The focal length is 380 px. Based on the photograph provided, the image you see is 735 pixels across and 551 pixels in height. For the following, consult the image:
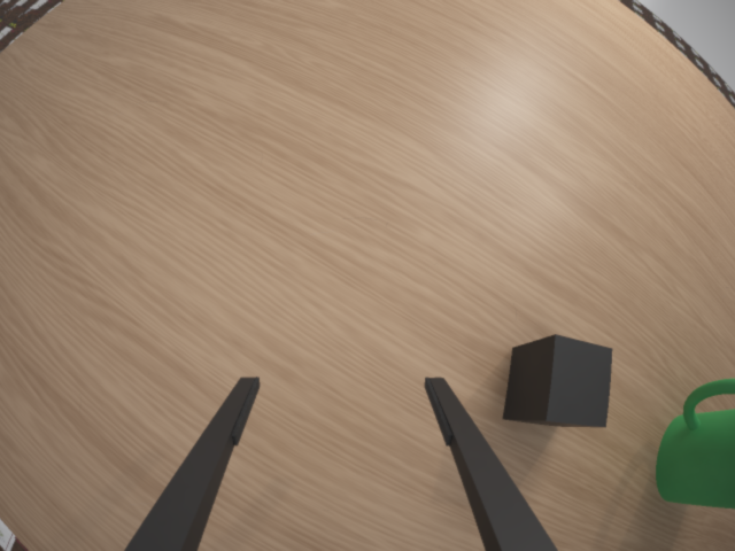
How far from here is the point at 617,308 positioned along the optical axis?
23.3 centimetres

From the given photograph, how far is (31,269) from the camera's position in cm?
17.0

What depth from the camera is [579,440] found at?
197 mm

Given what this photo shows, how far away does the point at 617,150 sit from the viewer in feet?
0.958

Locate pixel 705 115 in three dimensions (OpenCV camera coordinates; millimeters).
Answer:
(558, -256, 398)

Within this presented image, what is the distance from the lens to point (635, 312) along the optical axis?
23.6 cm

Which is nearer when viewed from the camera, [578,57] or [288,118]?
[288,118]

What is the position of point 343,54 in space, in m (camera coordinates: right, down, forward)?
(-0.016, -0.177, 0.265)

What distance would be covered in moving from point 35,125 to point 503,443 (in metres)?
0.407

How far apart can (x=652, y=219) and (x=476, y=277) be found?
21.0 centimetres

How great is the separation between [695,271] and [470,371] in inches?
10.86

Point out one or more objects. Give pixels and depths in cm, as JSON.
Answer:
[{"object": "mug", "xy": [710, 443], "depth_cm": 16.1}, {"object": "block", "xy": [559, 382], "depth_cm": 16.1}]

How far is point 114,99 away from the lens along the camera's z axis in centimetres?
21.8

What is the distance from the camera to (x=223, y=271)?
7.62 inches

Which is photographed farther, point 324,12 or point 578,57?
point 578,57

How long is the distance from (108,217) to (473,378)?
0.778 ft

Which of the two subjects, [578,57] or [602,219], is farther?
[578,57]

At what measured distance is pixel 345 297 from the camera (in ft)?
0.660
